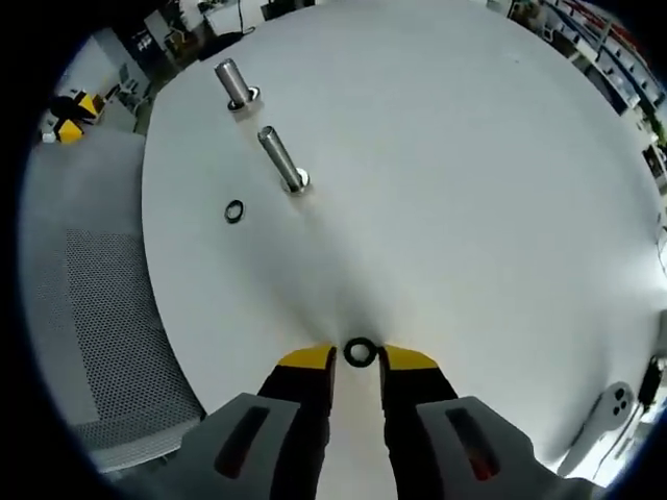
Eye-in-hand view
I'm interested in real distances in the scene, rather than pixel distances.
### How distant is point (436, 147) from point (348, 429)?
approx 21.7 cm

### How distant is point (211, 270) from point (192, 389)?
approx 10.9 cm

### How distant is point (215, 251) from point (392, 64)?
approx 26.6 cm

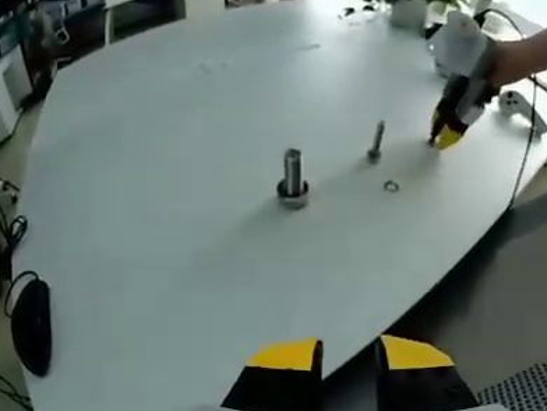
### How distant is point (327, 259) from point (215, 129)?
approx 27.3 cm

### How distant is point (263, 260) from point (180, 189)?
approx 15.1 cm

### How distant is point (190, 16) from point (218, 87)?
approx 275.7 cm

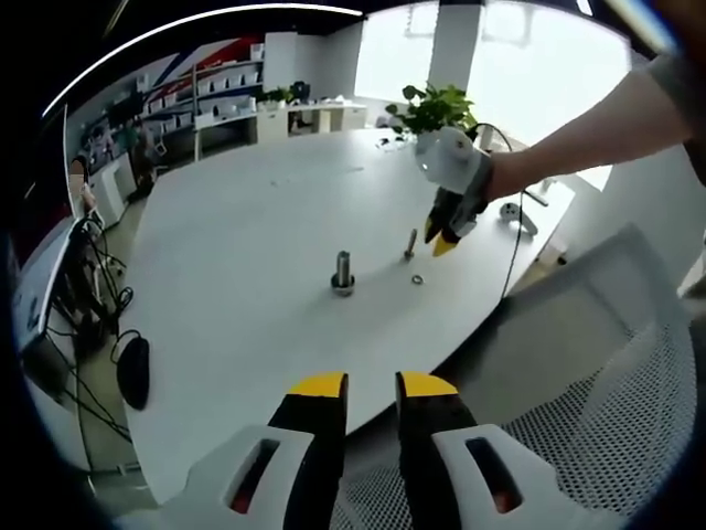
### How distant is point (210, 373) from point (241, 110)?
approx 342.0 cm

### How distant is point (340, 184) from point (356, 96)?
approx 464.3 cm

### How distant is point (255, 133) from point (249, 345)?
approx 335.9 cm

